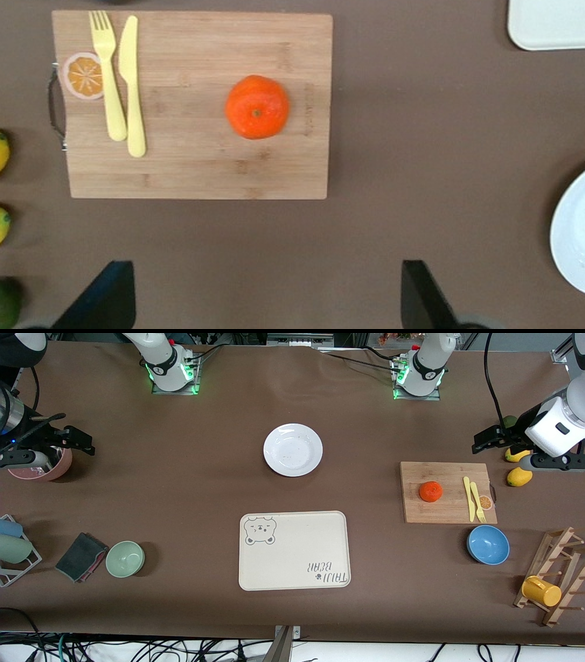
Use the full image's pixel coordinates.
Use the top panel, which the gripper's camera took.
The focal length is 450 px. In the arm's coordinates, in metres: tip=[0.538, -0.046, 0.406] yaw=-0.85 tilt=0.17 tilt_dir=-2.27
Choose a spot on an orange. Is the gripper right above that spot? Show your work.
Orange: pixel (257, 105)
Where the gripper would land: (280, 66)
Error right in the picture ≈ -0.026 m
Error up in the picture ≈ -0.032 m
Picture right, in the arm's axes = (cos(yaw), sin(yaw)) = (cos(-0.85), sin(-0.85)) = (0.660, -0.751)
Picture up, in the arm's axes = (-sin(yaw), cos(yaw)) = (0.751, 0.660)
Move = error right × picture right + error up × picture up = -0.026 × (0.660, -0.751) + (-0.032) × (0.751, 0.660) = (-0.041, -0.002) m
New position = tip + move = (0.538, -0.046) + (-0.041, -0.002) = (0.497, -0.048) m
Length of the move = √((-0.041)² + (-0.002)²) = 0.041 m
Lined up (within 0.02 m)? 0.041 ≥ 0.02, so no
